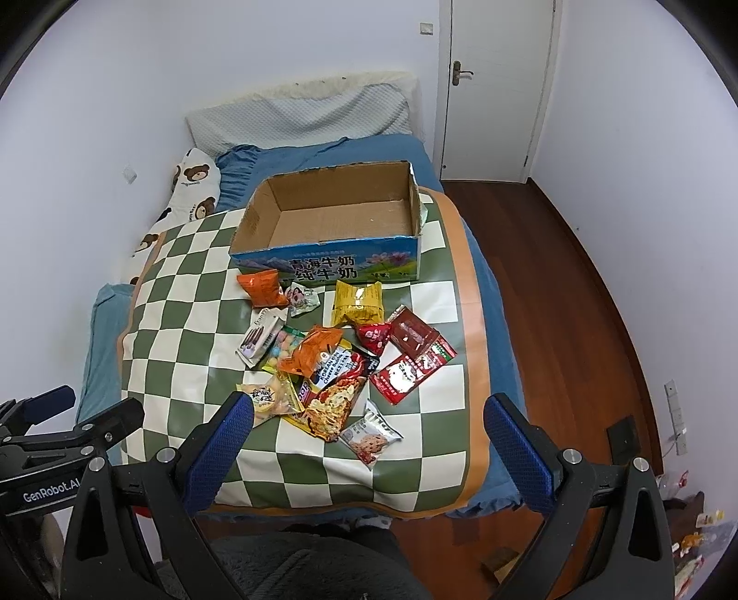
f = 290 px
From the look of it, the orange bag at [264, 289] is 0.47 metres from the camera.
From the look of it, the noodle pack at [336, 393] is 0.41 metres from the camera.
From the look of it, the cookie pouch at [370, 436] is 0.38 metres from the camera.
From the look of it, the door at [498, 83] is 1.30 metres from the camera.
From the look of it, the empty open cardboard milk box at [332, 270] is 0.48 metres from the camera.
From the look of it, the green-and-white checkered mat at [185, 286] is 0.55 metres from the camera.
The span of the yellow bag at [359, 303] from edge to edge is 0.08 metres.
